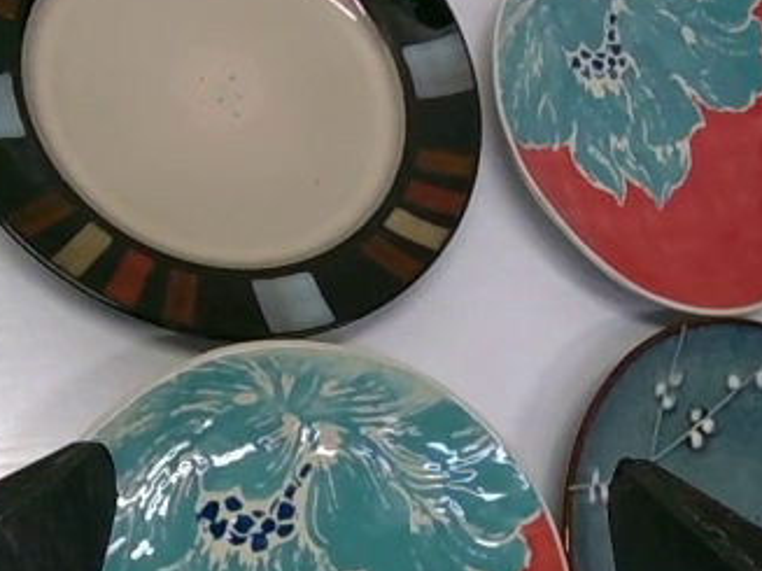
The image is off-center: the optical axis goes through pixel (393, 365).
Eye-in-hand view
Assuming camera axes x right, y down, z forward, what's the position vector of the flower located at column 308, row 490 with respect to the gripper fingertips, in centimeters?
[-2.7, 3.1, 20.2]

